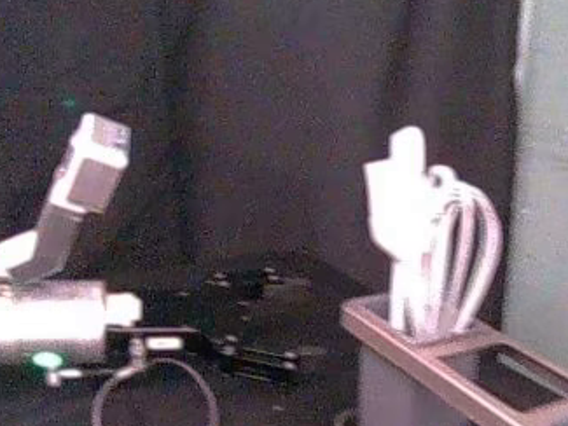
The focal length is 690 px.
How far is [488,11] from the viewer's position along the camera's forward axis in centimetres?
95.8

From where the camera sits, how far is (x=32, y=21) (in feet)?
2.739

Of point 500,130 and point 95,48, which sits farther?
point 500,130

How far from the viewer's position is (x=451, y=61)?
97.9 cm

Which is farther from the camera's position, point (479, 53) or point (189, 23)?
point (479, 53)

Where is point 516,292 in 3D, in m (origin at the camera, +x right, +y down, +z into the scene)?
(0.367, 0.124, 1.047)

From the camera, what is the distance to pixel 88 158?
399 mm

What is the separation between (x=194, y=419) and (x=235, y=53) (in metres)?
0.508

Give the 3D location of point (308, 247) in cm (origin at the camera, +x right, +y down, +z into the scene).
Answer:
(3.8, 5.1, 102.5)

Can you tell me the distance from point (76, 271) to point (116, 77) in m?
0.246

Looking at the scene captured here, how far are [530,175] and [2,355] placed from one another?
2.564 ft

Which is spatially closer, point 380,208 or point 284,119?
point 380,208

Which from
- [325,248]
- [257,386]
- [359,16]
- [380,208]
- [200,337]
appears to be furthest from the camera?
[325,248]

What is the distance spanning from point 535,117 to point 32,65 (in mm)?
661

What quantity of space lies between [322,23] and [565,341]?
57.1 centimetres

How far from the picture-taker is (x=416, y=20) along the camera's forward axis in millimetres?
969

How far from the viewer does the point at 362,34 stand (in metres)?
0.955

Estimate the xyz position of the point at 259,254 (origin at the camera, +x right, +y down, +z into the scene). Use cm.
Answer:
(-3.3, 6.0, 100.3)

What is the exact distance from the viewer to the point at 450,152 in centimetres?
101.1

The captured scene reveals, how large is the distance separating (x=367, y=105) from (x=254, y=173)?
18.7cm

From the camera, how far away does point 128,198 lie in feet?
2.987

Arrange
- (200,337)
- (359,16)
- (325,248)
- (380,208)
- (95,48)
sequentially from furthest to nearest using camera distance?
1. (325,248)
2. (359,16)
3. (95,48)
4. (200,337)
5. (380,208)

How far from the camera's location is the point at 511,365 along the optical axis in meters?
0.348
